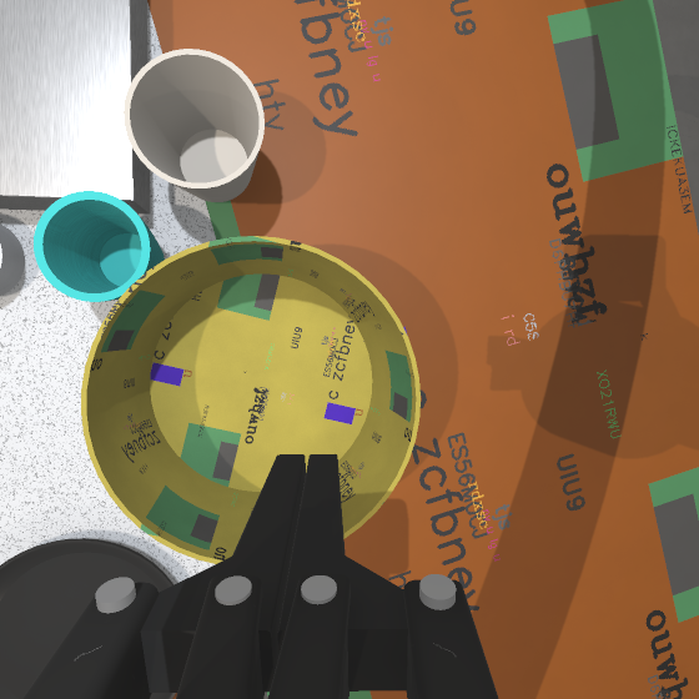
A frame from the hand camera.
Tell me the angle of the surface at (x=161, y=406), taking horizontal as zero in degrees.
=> 0 degrees
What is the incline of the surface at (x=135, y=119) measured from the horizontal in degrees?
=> 80 degrees
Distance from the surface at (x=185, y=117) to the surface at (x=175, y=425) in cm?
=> 21 cm
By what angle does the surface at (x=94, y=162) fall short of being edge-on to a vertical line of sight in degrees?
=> 90 degrees
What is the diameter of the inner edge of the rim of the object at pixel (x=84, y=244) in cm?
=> 5 cm
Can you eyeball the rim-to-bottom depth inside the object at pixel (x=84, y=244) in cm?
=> 6 cm
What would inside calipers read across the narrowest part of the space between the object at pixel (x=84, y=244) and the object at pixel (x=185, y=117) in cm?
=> 2 cm
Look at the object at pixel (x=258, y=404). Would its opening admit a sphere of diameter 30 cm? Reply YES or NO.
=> NO
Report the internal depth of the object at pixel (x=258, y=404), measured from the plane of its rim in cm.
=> 9 cm
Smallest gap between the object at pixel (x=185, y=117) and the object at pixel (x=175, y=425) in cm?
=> 3 cm
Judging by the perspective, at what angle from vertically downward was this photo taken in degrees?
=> 9 degrees
